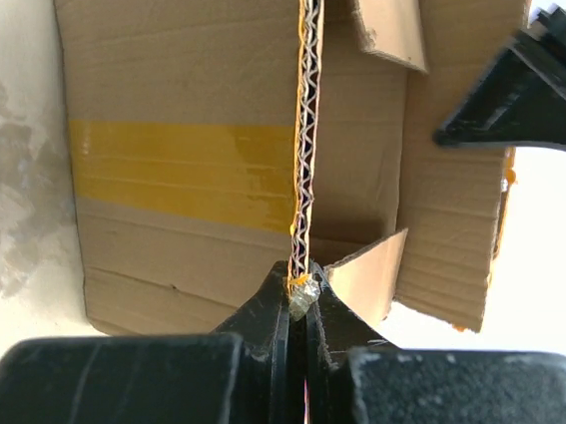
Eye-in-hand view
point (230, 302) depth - 0.198 m.
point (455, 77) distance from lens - 0.257 m.
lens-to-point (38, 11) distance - 0.233 m.
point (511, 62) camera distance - 0.215 m.
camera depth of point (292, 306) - 0.098 m.
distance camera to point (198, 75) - 0.183 m.
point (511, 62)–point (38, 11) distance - 0.271 m.
